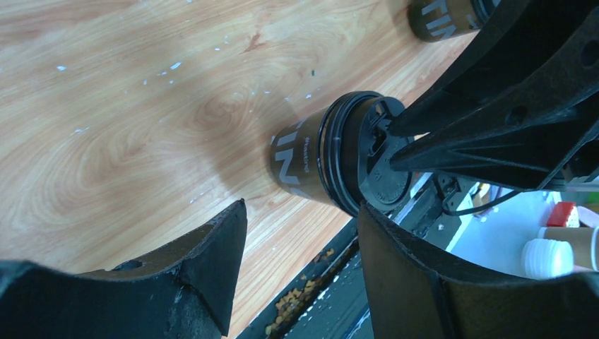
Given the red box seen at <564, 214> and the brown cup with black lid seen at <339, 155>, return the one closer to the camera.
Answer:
The brown cup with black lid.
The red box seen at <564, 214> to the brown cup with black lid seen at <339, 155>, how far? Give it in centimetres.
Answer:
It's about 77.1 cm.
